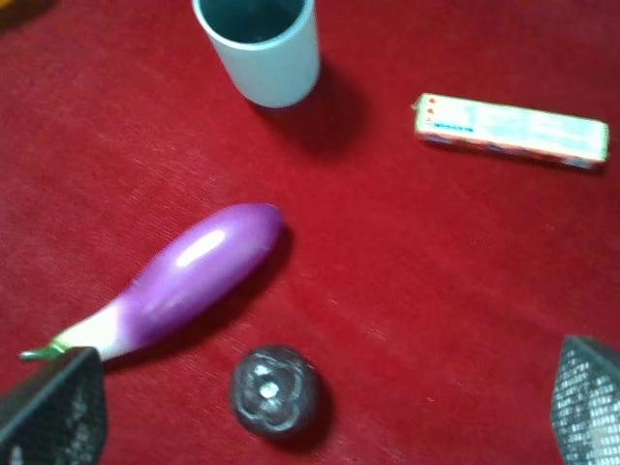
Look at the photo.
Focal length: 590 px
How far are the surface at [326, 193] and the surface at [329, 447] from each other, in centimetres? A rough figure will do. 18
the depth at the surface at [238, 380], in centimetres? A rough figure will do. 37
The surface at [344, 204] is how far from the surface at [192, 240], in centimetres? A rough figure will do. 11
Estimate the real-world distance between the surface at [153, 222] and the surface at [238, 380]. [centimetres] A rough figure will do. 14
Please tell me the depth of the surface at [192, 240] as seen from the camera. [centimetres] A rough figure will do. 40
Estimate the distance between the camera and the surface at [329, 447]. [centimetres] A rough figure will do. 41
